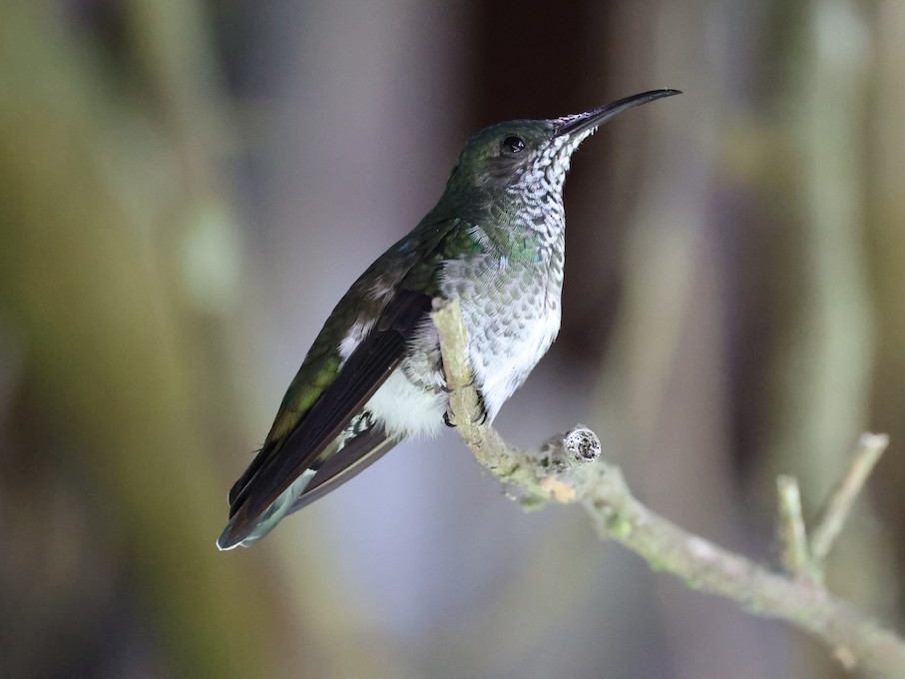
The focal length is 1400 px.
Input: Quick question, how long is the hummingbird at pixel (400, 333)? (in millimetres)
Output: around 107 mm
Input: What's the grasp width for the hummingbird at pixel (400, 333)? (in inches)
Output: around 1.3 in
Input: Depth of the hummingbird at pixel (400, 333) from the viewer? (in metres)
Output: around 0.223 m
